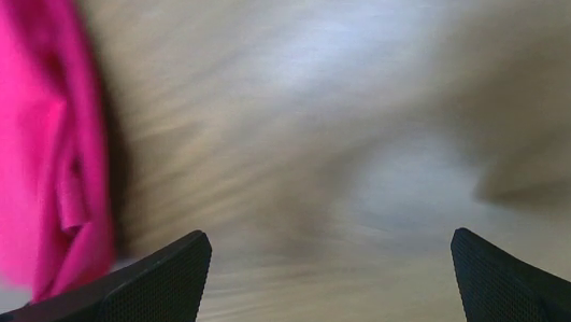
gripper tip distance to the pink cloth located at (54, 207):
16.5 centimetres
